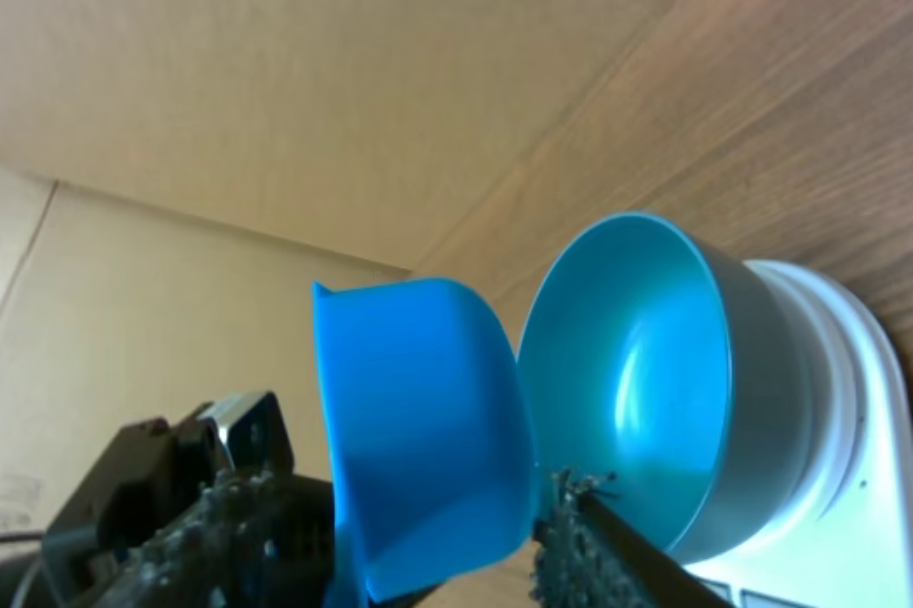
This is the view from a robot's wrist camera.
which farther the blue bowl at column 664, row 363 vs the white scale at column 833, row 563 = the blue bowl
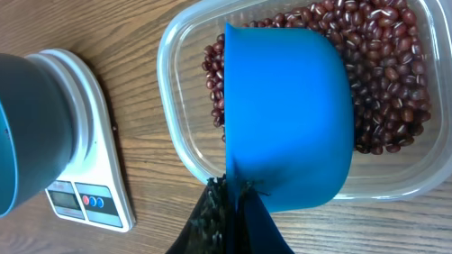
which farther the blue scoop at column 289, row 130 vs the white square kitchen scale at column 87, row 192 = the white square kitchen scale
